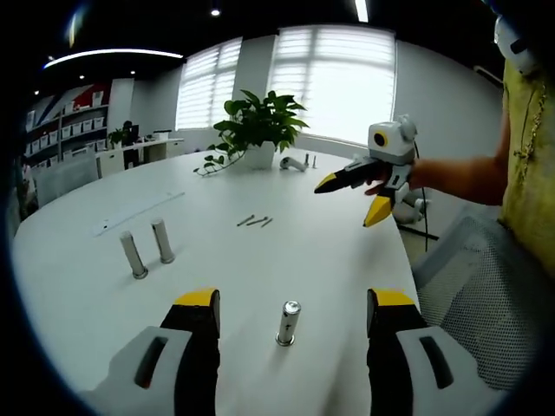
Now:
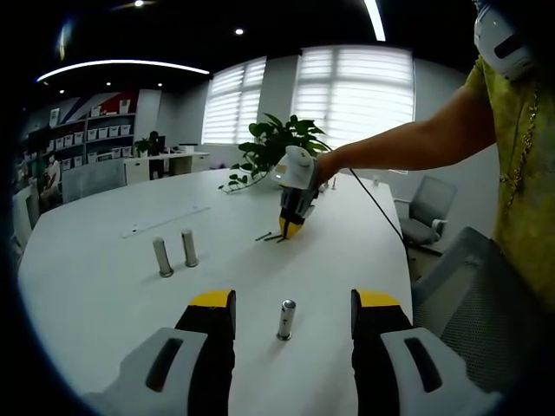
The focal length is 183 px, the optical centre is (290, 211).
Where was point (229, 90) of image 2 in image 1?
[203, 73]
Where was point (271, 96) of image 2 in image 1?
[247, 77]
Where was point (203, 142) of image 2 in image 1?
[177, 128]
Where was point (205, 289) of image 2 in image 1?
[185, 289]
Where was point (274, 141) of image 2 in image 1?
[251, 119]
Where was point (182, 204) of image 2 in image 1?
[155, 192]
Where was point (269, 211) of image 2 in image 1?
[248, 193]
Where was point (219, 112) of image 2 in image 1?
[193, 96]
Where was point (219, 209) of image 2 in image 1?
[195, 193]
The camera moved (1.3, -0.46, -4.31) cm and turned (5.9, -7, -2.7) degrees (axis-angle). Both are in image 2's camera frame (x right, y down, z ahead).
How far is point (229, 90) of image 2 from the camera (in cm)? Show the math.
Match in image 1: (203, 73)
Lens distortion: too large to triangulate
Estimated depth ≈ 302.3 cm
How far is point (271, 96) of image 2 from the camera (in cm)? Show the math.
Match in image 1: (247, 77)
Lens distortion: too large to triangulate
Estimated depth ≈ 254.0 cm
